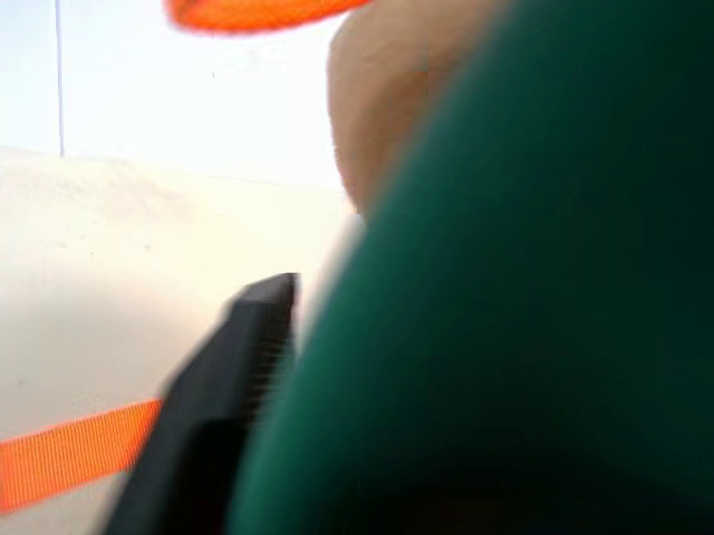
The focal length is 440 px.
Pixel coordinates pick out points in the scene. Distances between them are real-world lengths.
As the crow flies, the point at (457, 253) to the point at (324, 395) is 0.028 m.
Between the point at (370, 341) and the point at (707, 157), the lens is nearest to the point at (707, 157).
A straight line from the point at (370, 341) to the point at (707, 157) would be 0.045 m long.
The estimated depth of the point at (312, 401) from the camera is 0.064 m.
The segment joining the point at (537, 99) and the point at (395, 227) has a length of 0.024 m.
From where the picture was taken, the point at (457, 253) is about 0.062 m away.
